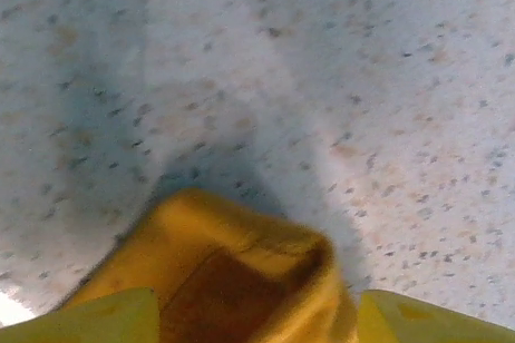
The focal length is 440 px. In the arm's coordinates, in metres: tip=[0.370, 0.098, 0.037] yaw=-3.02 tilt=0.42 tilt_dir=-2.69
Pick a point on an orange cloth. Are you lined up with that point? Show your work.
Orange cloth: at (260, 342)
Where the gripper would land: (236, 275)
Offset right in the picture ≈ 0.000 m
Offset up in the picture ≈ -0.006 m
Picture right, in the arm's axes = (cos(yaw), sin(yaw)) = (cos(-3.02), sin(-3.02)) = (-0.993, -0.121)
Picture up, in the arm's axes = (-sin(yaw), cos(yaw)) = (0.121, -0.993)
Move = offset right × picture right + offset up × picture up = 0.000 × (-0.993, -0.121) + (-0.006) × (0.121, -0.993) = (-0.001, 0.006) m
Goal = tip + move = (0.370, 0.098) + (-0.001, 0.006) = (0.369, 0.104) m
Distance to move = √((-0.001)² + 0.006²) = 0.006 m
Lined up (within 0.02 m)? 0.006 < 0.02, so yes
